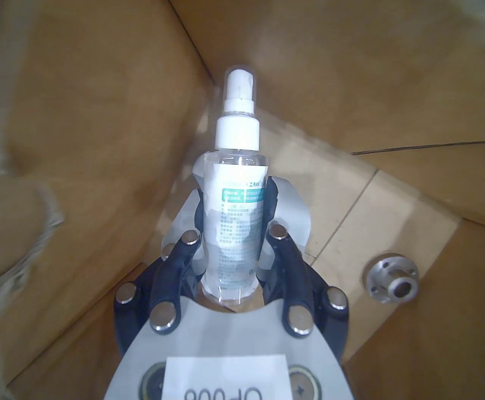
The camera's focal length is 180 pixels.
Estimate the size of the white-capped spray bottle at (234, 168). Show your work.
Actual size ≈ 15.6 cm
Edge pixels: (227, 304), (241, 67)
Apparent size = √((241 − 227)² + (304 − 67)²) = 237 px
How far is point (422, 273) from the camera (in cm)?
17.5
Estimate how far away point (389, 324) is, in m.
0.19
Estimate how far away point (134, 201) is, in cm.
14.2
